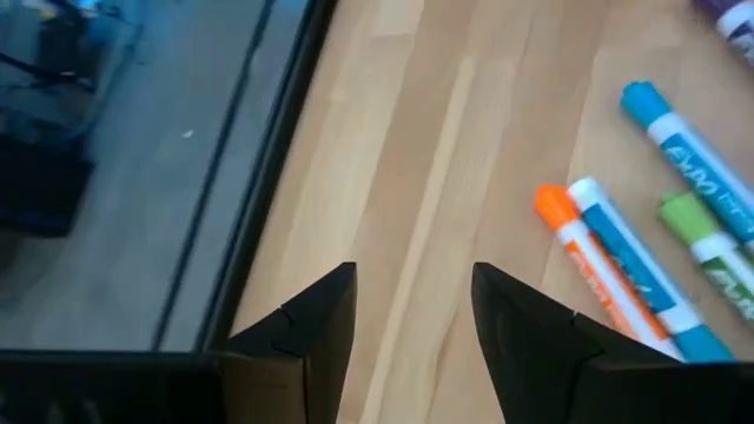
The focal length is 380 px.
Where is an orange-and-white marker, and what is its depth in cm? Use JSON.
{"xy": [634, 322], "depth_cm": 19.6}
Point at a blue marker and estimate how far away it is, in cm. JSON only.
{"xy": [695, 339], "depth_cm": 18.4}
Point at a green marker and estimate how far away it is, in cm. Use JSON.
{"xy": [685, 213], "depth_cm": 19.9}
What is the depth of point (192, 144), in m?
1.904
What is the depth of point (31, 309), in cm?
213.4
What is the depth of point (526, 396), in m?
0.072
